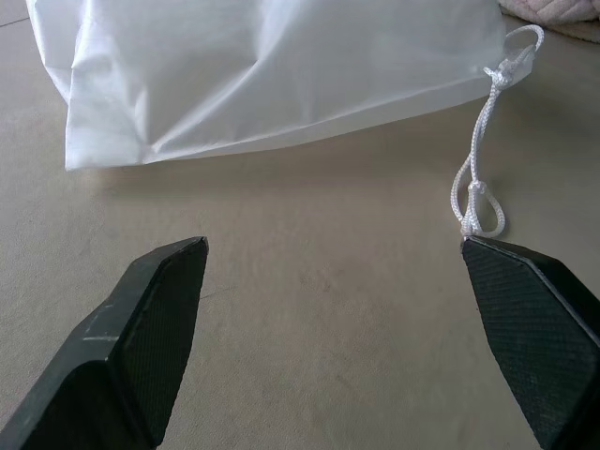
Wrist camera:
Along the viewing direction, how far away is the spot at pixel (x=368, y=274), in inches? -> 6.5 in
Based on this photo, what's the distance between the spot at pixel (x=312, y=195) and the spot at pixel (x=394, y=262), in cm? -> 5.3 cm
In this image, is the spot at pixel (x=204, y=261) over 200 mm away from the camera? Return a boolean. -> False
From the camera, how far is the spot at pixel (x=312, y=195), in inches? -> 7.4 in
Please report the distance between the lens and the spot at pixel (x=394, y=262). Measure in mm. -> 170 mm
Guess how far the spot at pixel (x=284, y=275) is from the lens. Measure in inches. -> 6.3 in
